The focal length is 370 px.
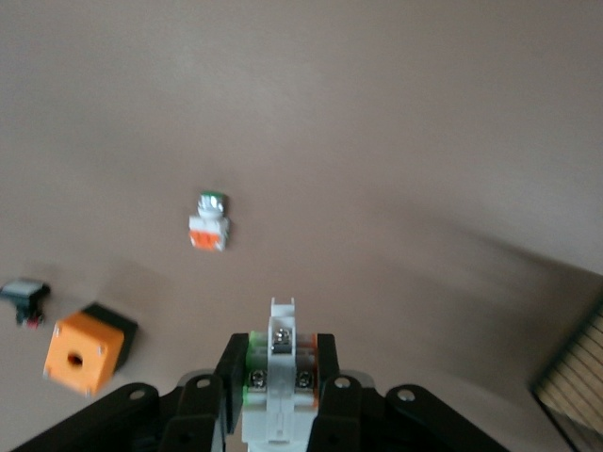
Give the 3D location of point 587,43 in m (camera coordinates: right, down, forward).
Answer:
(0.271, -0.178, 0.348)

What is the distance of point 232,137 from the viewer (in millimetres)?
414

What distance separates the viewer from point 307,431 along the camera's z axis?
0.148m

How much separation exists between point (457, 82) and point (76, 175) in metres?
0.455

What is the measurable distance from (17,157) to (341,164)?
40.7 cm

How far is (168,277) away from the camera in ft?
1.528

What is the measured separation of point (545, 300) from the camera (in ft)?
1.336

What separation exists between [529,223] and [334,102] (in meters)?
0.247

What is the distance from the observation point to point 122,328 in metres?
0.469

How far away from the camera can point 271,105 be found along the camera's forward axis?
0.400 meters

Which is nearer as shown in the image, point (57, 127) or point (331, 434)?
point (331, 434)

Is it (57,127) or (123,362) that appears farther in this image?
(123,362)

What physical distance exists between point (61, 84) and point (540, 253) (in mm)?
581

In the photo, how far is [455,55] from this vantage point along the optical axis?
36.5cm

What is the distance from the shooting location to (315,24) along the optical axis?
376 mm

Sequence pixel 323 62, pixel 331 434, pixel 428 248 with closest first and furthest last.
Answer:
pixel 331 434
pixel 323 62
pixel 428 248

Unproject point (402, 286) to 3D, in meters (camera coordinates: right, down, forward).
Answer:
(0.115, 0.066, 0.426)
